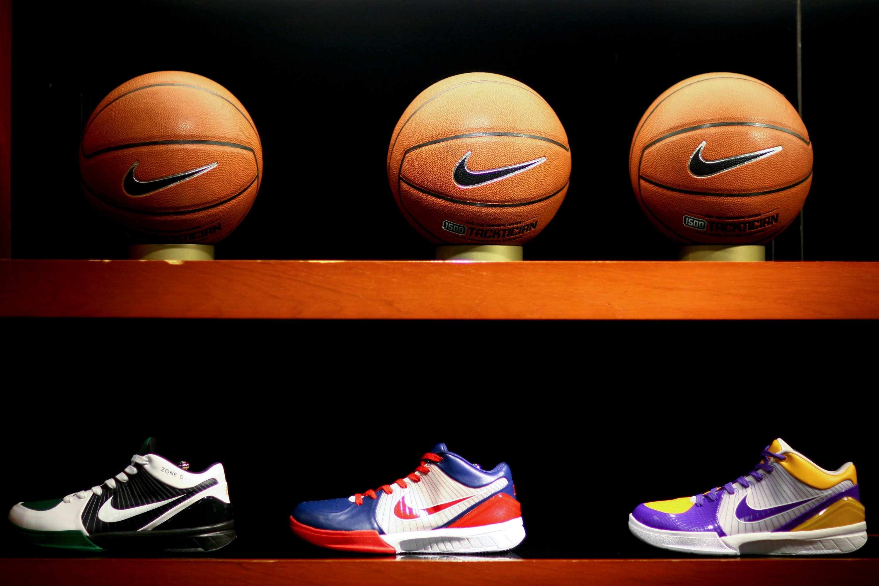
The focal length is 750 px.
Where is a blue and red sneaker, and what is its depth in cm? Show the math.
Pixel: (422, 512)
Endpoints: (290, 526), (517, 502)
Size in pixels = sqrt((517 - 290)^2 + (526 - 502)^2) = 228 px
Actual size: about 29.8 cm
Depth = focal length * actual size / size in pixels = 750 * 29.8 / 228 = 98.0 cm
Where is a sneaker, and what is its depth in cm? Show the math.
Pixel: (762, 511)
Endpoints: (628, 527), (859, 501)
Size in pixels = sqrt((859 - 628)^2 + (527 - 501)^2) = 232 px
Actual size: about 30.1 cm
Depth = focal length * actual size / size in pixels = 750 * 30.1 / 232 = 97.3 cm
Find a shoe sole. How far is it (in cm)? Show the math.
Pixel: (755, 541)
Endpoints: (632, 534), (866, 541)
Size in pixels = sqrt((866 - 632)^2 + (541 - 534)^2) = 234 px
Actual size: about 30.1 cm
Depth = focal length * actual size / size in pixels = 750 * 30.1 / 234 = 96.5 cm
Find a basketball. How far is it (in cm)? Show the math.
Pixel: (479, 161)
Endpoints: (388, 159), (569, 164)
Size in pixels = sqrt((569 - 388)^2 + (164 - 159)^2) = 181 px
Actual size: about 23.4 cm
Depth = focal length * actual size / size in pixels = 750 * 23.4 / 181 = 97.0 cm
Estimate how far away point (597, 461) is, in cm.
123.4
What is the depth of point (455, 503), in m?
0.984
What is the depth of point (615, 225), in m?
1.240
